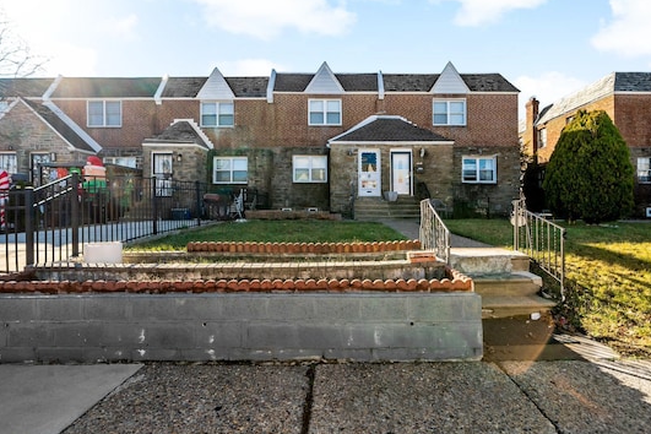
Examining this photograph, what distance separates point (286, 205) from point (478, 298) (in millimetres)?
17525

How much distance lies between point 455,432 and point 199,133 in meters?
21.3

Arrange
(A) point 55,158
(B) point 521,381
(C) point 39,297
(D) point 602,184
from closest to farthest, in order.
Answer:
(B) point 521,381, (C) point 39,297, (D) point 602,184, (A) point 55,158

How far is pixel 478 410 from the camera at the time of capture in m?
3.00

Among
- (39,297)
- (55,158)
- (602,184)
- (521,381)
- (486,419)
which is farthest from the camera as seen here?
(55,158)

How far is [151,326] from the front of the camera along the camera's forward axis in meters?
4.02

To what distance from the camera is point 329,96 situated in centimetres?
2164

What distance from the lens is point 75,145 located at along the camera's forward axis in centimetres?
2026

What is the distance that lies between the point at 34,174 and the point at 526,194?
2730cm

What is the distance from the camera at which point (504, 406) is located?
10.0ft

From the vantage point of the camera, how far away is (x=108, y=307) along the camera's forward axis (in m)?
4.07

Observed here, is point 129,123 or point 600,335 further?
point 129,123

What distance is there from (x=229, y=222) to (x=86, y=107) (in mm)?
15042

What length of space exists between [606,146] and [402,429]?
15.5m

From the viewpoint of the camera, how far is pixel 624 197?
13512mm

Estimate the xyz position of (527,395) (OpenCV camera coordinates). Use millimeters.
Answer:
(1747, 1536, 3216)

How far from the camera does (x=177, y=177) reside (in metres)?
19.6

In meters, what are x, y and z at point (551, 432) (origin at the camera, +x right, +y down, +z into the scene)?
(1.64, 1.56, 2.70)

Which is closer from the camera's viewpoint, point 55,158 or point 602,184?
point 602,184

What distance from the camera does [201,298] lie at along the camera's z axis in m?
4.04

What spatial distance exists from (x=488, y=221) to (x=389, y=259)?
10899 mm

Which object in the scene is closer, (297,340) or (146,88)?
(297,340)

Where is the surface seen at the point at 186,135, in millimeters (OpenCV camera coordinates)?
(-7158, -4246, 20231)
